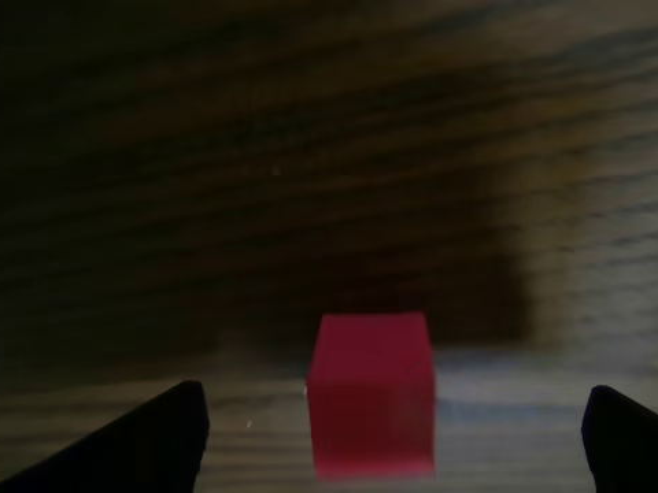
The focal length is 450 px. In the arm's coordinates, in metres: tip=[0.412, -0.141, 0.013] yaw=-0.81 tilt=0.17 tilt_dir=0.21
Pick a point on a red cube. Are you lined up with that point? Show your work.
Red cube: at (370, 392)
Spot straight below the gripper: (390, 411)
Gap right in the picture ≈ -0.004 m
Gap up in the picture ≈ 0.009 m
Picture right, in the arm's axes = (cos(yaw), sin(yaw)) = (cos(-0.81), sin(-0.81)) = (0.689, -0.724)
Picture up, in the arm's axes = (-sin(yaw), cos(yaw)) = (0.724, 0.689)
Move = gap right · picture right + gap up · picture up = -0.004 · (0.689, -0.724) + 0.009 · (0.724, 0.689) = (0.004, 0.009) m
Goal = tip + move = (0.412, -0.141) + (0.004, 0.009) = (0.416, -0.132) m
Distance to move = √(0.004² + 0.009²) = 0.010 m
Lined up (within 0.02 m)? 0.010 < 0.02, so yes
